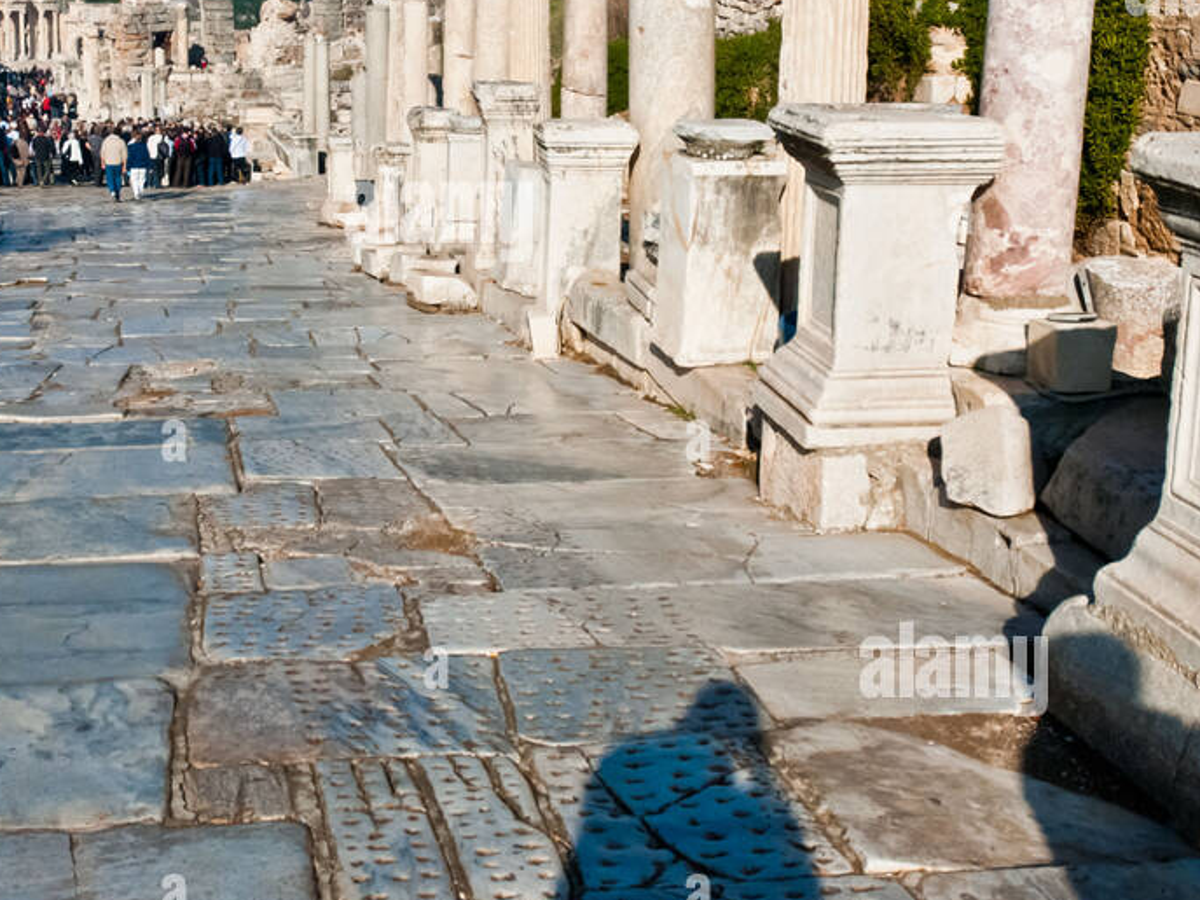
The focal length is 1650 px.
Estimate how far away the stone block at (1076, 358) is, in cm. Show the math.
Edge pixels: (1025, 353), (1114, 353)
True size: about 27.5 cm
Apparent size = 1114 - 1025 = 89 px
Depth = focal length * true size / apparent size = 1650 * 27.5 / 89 = 509.8 cm
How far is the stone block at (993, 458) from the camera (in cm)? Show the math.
Edge pixels: (995, 403), (995, 517)
True size: about 32.1 cm
Apparent size = 517 - 403 = 114 px
Depth = focal length * true size / apparent size = 1650 * 32.1 / 114 = 464.6 cm
